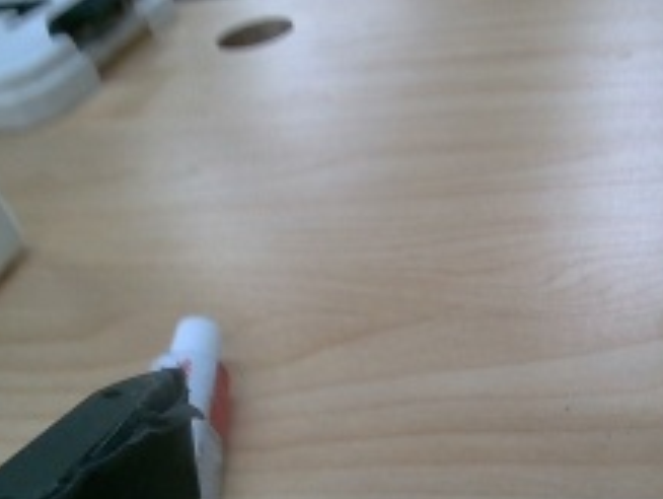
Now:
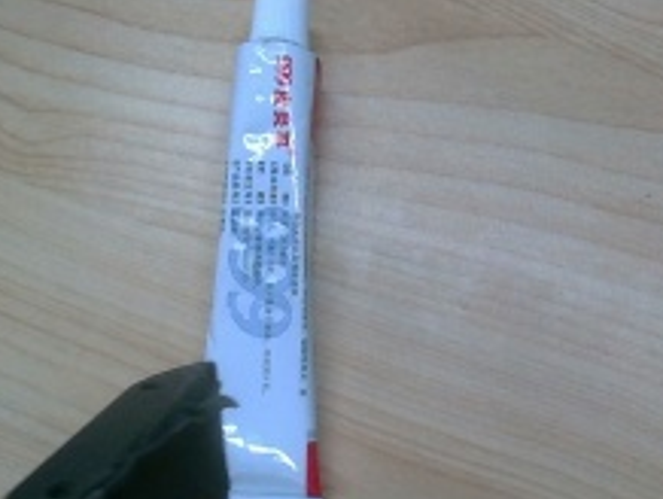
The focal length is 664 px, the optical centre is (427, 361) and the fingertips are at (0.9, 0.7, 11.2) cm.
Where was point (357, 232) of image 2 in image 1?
out of view
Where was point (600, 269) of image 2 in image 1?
[534, 487]
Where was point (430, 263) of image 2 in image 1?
out of view
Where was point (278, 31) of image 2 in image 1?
[188, 348]
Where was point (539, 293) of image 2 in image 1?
out of view
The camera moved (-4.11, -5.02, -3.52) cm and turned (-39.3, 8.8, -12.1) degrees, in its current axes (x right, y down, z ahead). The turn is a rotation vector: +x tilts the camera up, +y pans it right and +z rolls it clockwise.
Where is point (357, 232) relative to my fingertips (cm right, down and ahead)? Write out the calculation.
In image 1: out of view, so can't triangulate
Depth by eye ~ 17.5 cm
Right of the camera = (x - centre x) * depth / focal length = (357 - 427) * 17.5 / 664 = -1.8 cm
Down from the camera = (y - centre y) * depth / focal length = (232 - 361) * 17.5 / 664 = -3.4 cm
From the fingertips = (right, down, depth) - fingertips = (-1.8, -3.4, 17.5) - (0.9, 0.7, 11.2) = (-2.7, -4.1, 6.3) cm
If I closed now, would that point be between the fingertips? no
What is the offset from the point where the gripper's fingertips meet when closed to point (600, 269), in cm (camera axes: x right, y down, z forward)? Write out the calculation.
In image 1: (534, 487)
Lens distortion: small
Without the rotation = (534, 487) rotated by (39.3, -8.8, 12.1) degrees = (455, 15)
Parallax in y = 15 - 269 = -254 px
Pixels from centre = 15 - 361 = -346 px
Depth = (focal length * move down - pixels from centre * move ahead) / parallax = (664 * (-5.02) - (-346) * (-3.52)) / (-254) = (-3333.28 - 1217.92) / (-254) = -4551.2 / (-254) = 17.9 cm
Right of the camera = (x - centre x) * depth / focal length = (600 - 427) * 17.9 / 664 = 4.7 cm
Down from the camera = (y - centre y) * depth / focal length = (269 - 361) * 17.9 / 664 = -2.5 cm
From the fingertips = (right, down, depth) - fingertips = (4.7, -2.5, 17.9) - (0.9, 0.7, 11.2) = (3.8, -3.2, 6.7) cm
If I closed now, would that point be between the fingertips? no
